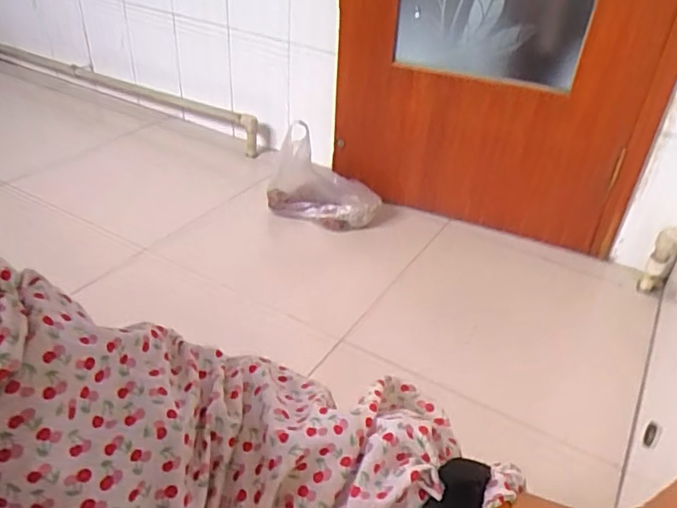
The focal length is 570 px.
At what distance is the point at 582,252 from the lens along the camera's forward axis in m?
1.69

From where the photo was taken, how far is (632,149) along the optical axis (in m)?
1.45

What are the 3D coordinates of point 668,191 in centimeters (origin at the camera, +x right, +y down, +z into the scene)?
(85.0, -16.0, 146.0)

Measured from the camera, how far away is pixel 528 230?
1.74 m

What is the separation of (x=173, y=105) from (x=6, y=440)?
268.3 centimetres

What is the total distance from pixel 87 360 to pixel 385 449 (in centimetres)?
14.2

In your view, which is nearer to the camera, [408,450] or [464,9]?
[408,450]

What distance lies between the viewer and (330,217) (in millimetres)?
1768

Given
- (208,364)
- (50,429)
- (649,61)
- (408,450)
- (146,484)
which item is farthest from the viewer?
(649,61)

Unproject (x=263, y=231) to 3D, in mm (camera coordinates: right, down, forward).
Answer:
(-236, -71, 1827)

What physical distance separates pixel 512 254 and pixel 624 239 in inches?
12.48

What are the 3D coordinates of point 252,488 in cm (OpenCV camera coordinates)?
(-4.1, 11.2, 27.6)

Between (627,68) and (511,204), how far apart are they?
532mm

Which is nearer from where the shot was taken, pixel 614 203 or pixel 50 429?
pixel 50 429

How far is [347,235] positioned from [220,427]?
4.931 ft

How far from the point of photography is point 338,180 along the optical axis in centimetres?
177.0

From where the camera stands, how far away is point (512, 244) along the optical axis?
165.5 cm

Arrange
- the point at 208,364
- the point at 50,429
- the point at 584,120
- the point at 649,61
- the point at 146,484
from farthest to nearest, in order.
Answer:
the point at 584,120 → the point at 649,61 → the point at 208,364 → the point at 146,484 → the point at 50,429

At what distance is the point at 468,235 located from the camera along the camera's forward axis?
1721 millimetres

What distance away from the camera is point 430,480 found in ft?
0.91

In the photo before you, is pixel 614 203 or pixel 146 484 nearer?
pixel 146 484

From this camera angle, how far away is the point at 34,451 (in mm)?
226

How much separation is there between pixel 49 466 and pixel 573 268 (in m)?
1.53
